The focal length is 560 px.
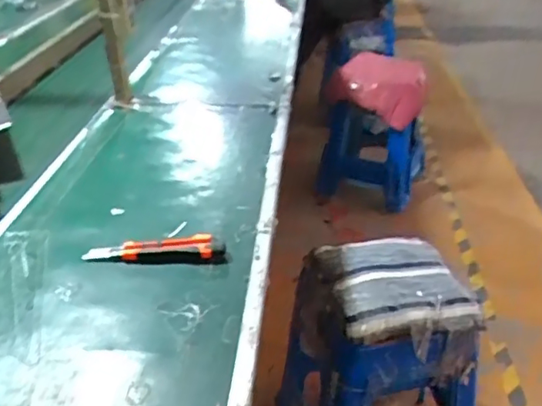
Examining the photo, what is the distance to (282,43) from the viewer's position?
193.1cm

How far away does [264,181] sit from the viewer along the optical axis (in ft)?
3.238

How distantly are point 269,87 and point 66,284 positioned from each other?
792 mm

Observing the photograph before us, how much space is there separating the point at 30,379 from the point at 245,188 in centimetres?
47.2

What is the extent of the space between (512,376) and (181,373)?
1186 millimetres

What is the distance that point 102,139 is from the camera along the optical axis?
3.683 ft

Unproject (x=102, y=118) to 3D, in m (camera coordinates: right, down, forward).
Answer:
(-0.361, -0.181, 1.208)

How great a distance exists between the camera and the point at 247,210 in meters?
0.895

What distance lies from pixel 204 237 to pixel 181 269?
0.055m

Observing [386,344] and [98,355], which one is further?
[386,344]

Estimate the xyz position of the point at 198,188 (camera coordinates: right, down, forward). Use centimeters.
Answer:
(-12.4, -2.4, 96.0)

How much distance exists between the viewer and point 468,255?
2.043 meters

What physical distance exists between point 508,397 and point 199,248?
107.6 centimetres

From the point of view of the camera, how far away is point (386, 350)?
952mm

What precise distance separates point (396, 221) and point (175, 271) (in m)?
1.757

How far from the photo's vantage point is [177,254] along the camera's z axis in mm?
774

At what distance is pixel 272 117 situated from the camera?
1245 mm

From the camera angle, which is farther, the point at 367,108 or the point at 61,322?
the point at 367,108

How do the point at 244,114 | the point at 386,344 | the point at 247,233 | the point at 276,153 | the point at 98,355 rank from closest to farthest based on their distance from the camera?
the point at 98,355, the point at 247,233, the point at 386,344, the point at 276,153, the point at 244,114

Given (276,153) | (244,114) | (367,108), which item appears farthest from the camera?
(367,108)

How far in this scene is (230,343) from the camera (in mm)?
644

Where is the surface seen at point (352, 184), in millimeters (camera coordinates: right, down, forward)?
(323, -72, 2242)

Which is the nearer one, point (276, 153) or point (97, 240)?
point (97, 240)
